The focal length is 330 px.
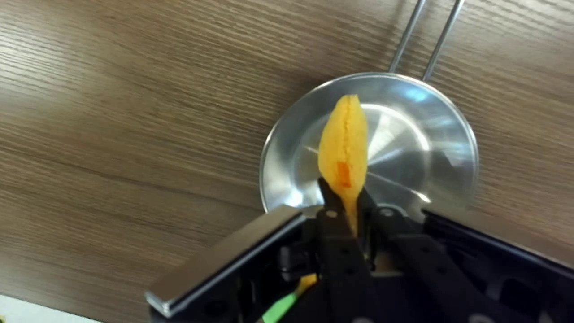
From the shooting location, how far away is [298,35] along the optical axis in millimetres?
210

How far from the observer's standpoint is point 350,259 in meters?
0.094

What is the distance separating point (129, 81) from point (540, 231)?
319mm

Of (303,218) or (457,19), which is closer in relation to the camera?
(303,218)

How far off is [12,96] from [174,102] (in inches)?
4.75

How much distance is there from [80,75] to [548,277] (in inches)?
10.86

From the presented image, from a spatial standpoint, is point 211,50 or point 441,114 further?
point 211,50

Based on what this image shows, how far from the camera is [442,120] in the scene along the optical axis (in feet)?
0.652

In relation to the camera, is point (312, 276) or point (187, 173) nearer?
point (312, 276)

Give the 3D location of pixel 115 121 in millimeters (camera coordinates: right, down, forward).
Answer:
(-126, -30, 241)

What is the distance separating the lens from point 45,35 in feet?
0.732

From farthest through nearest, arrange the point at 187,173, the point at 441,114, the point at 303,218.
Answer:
the point at 187,173 → the point at 441,114 → the point at 303,218

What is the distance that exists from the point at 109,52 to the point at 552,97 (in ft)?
0.965

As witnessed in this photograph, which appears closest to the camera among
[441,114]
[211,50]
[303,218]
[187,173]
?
[303,218]

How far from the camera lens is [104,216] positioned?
0.271 m

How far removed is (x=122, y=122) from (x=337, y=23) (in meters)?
0.166

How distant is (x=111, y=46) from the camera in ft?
0.729

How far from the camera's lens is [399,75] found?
197mm

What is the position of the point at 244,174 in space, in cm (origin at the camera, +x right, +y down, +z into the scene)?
(-3.3, 0.9, 24.8)

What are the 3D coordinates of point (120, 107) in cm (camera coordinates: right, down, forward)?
(-12.0, -3.9, 23.7)

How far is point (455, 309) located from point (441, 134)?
152 millimetres

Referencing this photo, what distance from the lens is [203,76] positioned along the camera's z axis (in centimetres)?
22.5

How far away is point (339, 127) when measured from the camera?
0.148 meters
